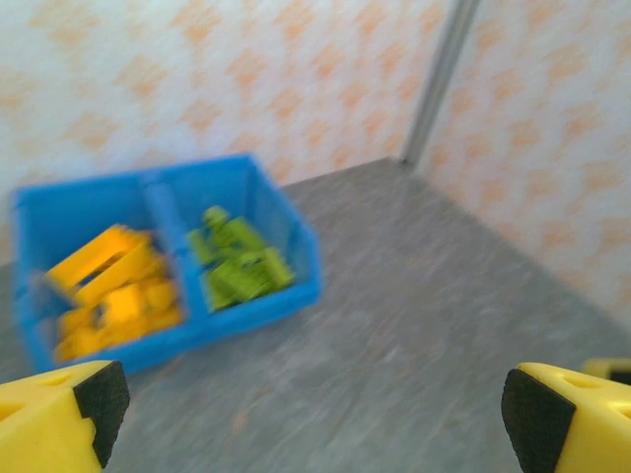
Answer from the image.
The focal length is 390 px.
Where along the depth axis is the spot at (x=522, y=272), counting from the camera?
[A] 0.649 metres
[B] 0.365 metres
[A]
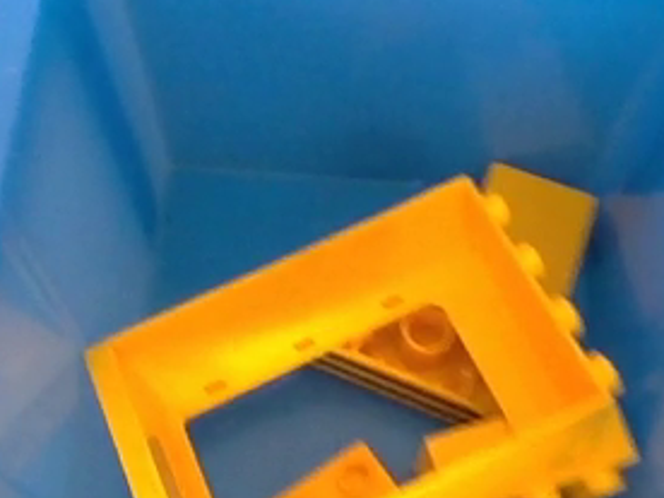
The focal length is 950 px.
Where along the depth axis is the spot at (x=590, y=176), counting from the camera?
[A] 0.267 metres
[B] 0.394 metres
[A]
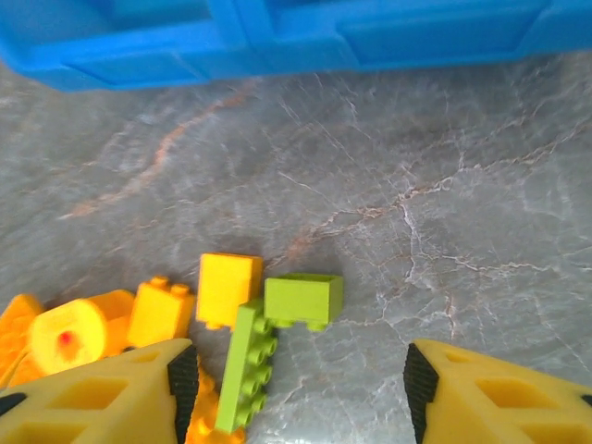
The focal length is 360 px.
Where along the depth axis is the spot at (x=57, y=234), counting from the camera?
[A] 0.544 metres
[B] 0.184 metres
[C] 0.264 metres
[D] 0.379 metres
[C]
